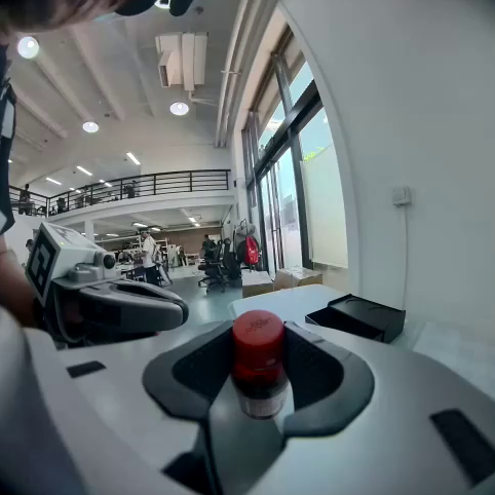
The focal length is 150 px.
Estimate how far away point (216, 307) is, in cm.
261.4
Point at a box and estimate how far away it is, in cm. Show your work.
Pixel: (256, 283)
Opposite edges: (241, 284), (272, 281)
Span in pixels = √((272 − 241)² + (284 − 281)²) = 31 px
Real span ≈ 28.7 cm
Depth = focal length × real span / span in pixels = 150 × 28.7 / 31 = 138.9 cm
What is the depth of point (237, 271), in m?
3.605
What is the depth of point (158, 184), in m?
4.507
